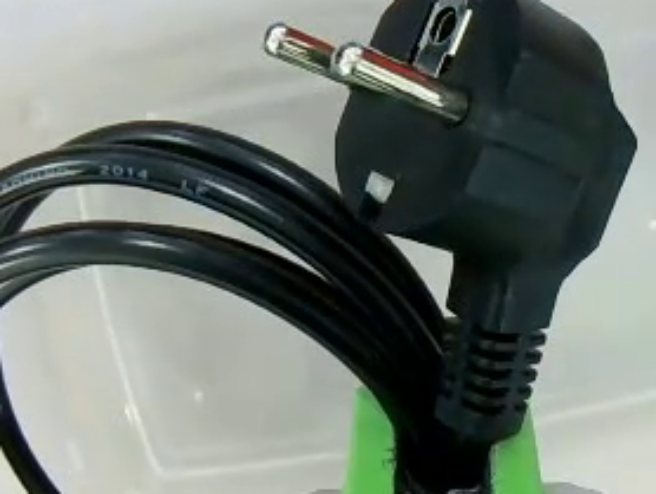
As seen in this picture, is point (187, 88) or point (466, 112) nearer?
point (466, 112)

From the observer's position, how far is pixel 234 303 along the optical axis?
0.268 meters

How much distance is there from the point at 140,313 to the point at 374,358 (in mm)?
154

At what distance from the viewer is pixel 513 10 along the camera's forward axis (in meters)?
0.102

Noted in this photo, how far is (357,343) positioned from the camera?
0.132 m

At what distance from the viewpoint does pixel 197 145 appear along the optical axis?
13.3cm

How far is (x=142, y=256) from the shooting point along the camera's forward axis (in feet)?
0.425

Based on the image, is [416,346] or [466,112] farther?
[416,346]

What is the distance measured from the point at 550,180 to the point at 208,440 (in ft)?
0.651

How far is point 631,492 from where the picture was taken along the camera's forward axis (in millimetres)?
279

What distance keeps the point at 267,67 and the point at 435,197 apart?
0.146 m

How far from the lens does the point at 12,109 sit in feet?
0.792

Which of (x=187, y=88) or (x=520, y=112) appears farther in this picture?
(x=187, y=88)

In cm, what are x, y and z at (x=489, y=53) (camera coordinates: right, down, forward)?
(2.0, -2.4, 10.2)

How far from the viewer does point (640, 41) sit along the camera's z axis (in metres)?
0.243

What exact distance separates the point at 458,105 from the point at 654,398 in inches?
8.07

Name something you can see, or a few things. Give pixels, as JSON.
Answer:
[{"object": "coiled black power cable", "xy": [48, 265]}]

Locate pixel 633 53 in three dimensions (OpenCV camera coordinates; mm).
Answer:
(92, -59, 244)
